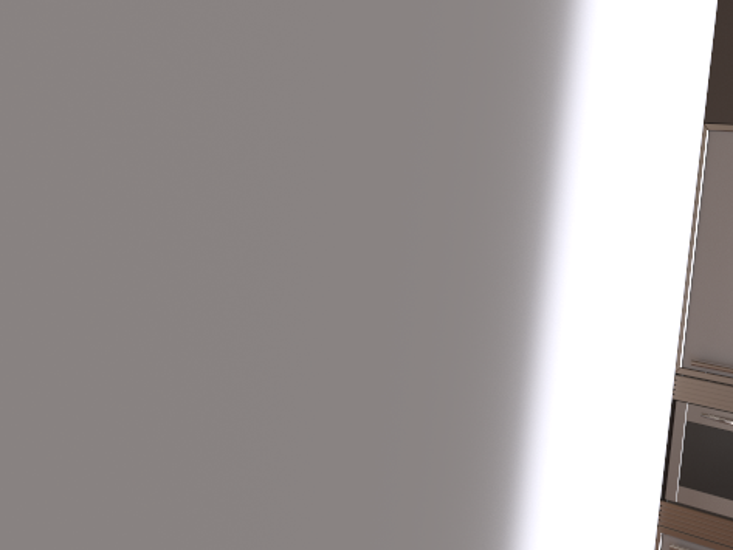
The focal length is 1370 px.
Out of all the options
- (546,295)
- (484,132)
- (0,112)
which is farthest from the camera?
(546,295)

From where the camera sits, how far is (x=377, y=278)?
2.10 feet

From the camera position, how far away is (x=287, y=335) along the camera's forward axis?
24.0 inches

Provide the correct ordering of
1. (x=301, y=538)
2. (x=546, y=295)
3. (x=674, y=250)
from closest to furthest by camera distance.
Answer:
(x=301, y=538), (x=546, y=295), (x=674, y=250)

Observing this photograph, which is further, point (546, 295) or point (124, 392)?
point (546, 295)

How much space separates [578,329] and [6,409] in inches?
12.7

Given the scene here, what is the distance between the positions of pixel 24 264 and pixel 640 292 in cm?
41

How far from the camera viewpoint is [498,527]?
0.71 metres

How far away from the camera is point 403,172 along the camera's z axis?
643 mm

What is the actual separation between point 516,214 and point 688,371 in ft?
11.5

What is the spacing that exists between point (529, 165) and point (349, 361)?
146 mm

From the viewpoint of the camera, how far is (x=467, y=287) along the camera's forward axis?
0.68 m

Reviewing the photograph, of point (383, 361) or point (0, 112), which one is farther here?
point (383, 361)

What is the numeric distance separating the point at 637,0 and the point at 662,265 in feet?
0.57

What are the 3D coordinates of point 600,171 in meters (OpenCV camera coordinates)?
(0.13, -0.06, 0.73)

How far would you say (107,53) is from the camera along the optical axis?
21.2 inches

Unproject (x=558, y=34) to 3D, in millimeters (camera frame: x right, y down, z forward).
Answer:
(99, -124, 700)

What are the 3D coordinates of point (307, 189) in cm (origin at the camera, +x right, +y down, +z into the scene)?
(-3, -4, 61)

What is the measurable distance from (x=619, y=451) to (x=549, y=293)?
15cm

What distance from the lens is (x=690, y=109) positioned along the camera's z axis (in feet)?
2.71

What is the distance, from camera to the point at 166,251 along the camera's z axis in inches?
22.3

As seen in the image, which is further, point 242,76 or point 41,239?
point 242,76

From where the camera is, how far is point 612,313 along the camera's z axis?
2.50ft
